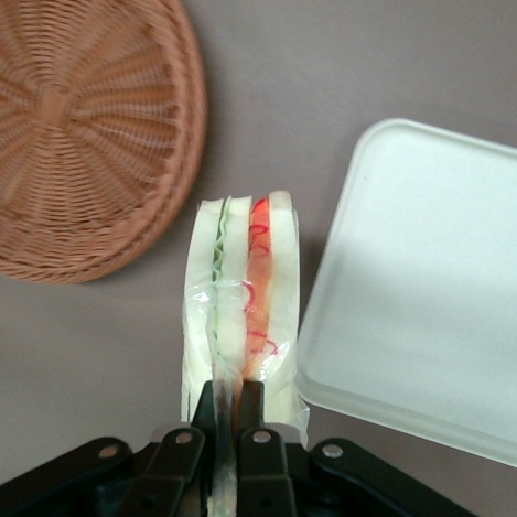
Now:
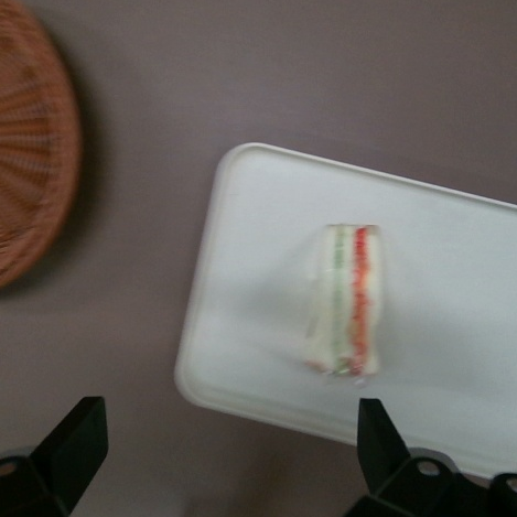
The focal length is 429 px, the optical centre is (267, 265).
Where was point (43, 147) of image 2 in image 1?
[158, 118]
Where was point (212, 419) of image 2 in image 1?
[321, 419]
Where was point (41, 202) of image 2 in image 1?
[153, 180]
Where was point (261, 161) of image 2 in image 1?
[403, 140]
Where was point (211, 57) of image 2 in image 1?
[352, 17]
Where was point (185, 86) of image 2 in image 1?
[320, 50]
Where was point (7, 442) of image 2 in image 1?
[101, 428]
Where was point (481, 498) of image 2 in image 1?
on the gripper
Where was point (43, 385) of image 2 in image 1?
[141, 373]
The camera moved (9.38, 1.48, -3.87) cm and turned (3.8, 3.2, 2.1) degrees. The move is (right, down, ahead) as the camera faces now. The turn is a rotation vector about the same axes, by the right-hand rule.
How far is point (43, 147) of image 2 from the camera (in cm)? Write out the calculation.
In image 1: (158, 118)
Lens distortion: small
Corrected for the turn = (158, 118) rotated by (-3.8, -3.2, -2.1) degrees = (130, 152)
Parallax in x = 130 - 43 = 87 px
Pixels from centre = 130 - 267 = -137 px
Depth = (focal length * move right - pixels from centre * move ahead) / parallax = (429 * 9.38 - (-137) * (-3.87)) / 87 = (4024.02 - 530.19) / 87 = 3493.83 / 87 = 40.2 cm
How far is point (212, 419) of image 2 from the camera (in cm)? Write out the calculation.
In image 1: (321, 419)
Lens distortion: small
Corrected for the turn = (321, 419) rotated by (-3.8, -3.2, -2.1) degrees = (304, 449)
Parallax in x = 304 - 212 = 92 px
Pixels from centre = 304 - 267 = 37 px
Depth = (focal length * move right - pixels from centre * move ahead) / parallax = (429 * 9.38 - 37 * (-3.87)) / 92 = (4024.02 - (-143.19)) / 92 = 4167.21 / 92 = 45.3 cm
